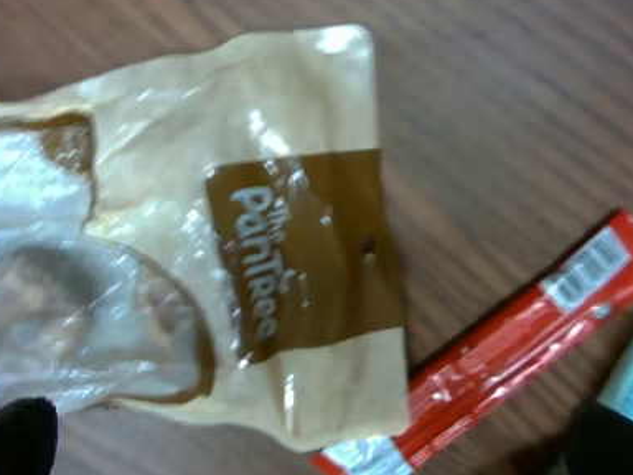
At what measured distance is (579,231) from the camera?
202 millimetres

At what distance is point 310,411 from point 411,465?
0.05 metres

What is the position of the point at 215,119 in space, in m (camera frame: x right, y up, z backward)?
(-0.035, 0.041, -0.184)

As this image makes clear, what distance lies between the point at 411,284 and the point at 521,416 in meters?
0.07

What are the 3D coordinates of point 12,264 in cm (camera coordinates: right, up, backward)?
(-11.1, -1.0, -19.4)

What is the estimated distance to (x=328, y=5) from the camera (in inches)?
7.42

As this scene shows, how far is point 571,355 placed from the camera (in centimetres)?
21.4

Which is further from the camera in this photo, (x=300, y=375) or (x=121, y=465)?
(x=121, y=465)

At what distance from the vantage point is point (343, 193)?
19.3 centimetres

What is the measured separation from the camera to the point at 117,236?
19.1 centimetres

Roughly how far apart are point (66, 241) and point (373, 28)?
0.442 ft

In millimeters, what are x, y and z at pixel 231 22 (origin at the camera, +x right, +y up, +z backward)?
(-31, 77, -191)

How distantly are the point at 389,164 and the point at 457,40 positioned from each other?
0.05 meters

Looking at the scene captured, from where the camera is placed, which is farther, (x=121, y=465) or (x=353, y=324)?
(x=121, y=465)

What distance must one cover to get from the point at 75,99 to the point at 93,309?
77mm

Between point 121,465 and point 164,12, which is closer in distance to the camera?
point 164,12

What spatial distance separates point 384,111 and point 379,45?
2.3cm

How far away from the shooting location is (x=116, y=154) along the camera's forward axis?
190mm

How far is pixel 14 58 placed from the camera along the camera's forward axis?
0.647 ft

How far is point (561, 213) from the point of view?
201 mm

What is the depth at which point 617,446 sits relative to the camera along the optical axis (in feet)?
0.26
